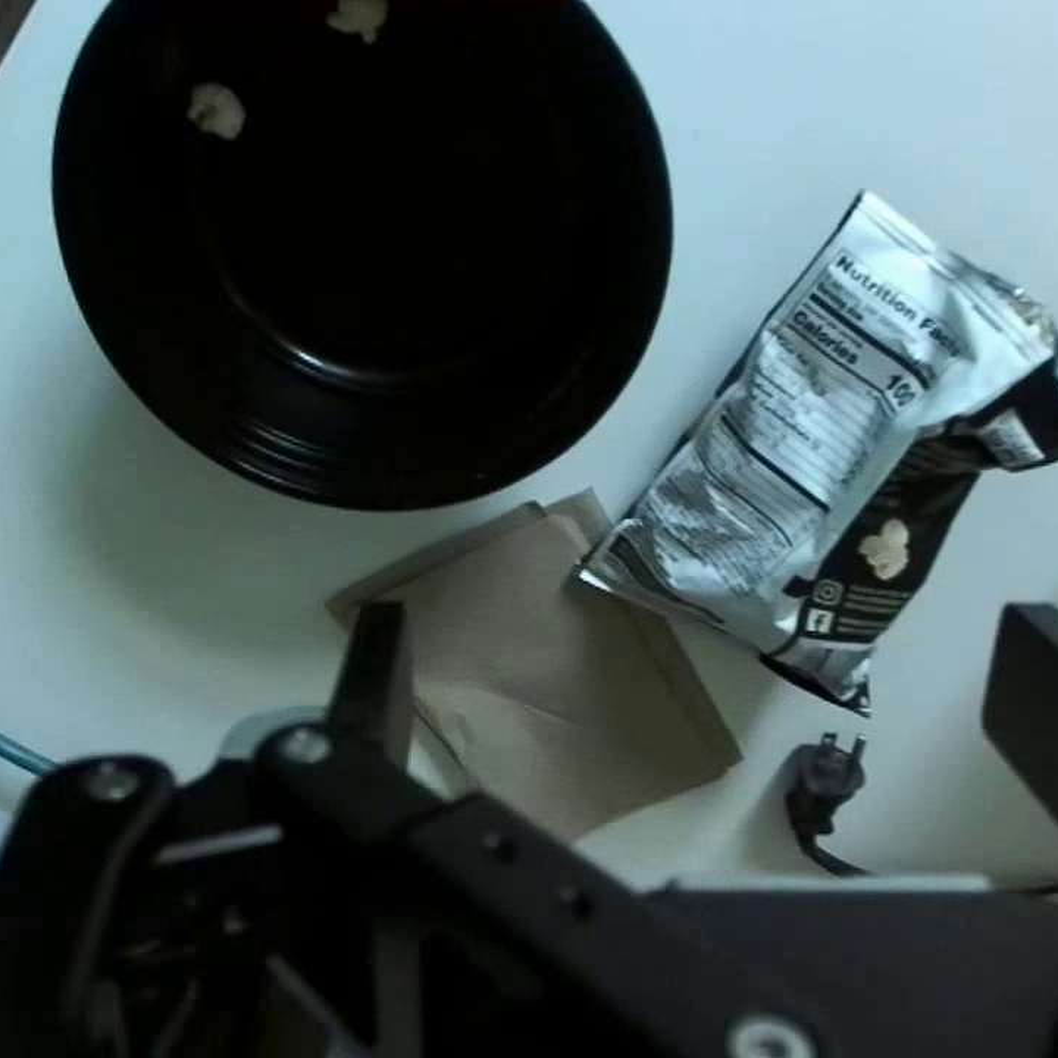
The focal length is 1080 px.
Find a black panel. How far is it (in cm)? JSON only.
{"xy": [923, 515], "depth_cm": 36.5}
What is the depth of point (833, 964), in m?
0.087
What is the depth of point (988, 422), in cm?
32.2
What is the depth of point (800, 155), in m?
0.349
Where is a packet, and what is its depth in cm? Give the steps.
Position in the image: (783, 428)
Endpoints: (732, 638), (1003, 279)
Size in the image = sqrt((1003 - 732)^2 + (638 - 279)^2) = 450 px
Real size: about 15.1 cm
Distance = focal length * real size / size in the image = 1080 * 15.1 / 450 = 36.2 cm
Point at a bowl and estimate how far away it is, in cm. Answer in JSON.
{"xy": [429, 222], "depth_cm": 36.2}
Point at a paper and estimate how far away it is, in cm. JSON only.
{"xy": [563, 675], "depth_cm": 46.4}
